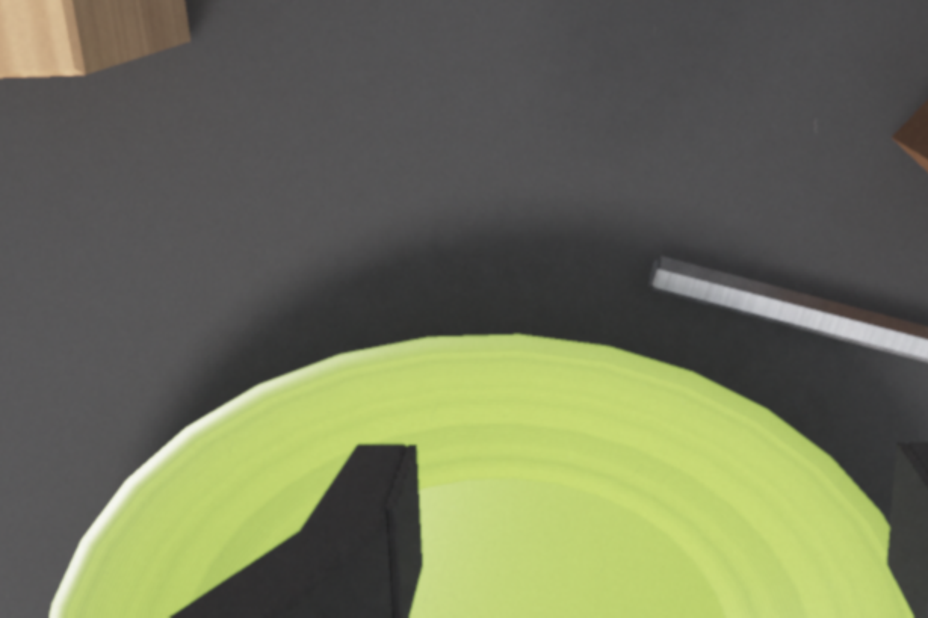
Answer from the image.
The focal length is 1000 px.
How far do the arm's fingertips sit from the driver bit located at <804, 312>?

73 millimetres

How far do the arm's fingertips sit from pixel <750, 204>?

78 millimetres

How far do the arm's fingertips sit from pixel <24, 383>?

139 millimetres

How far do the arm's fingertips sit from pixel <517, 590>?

94 millimetres

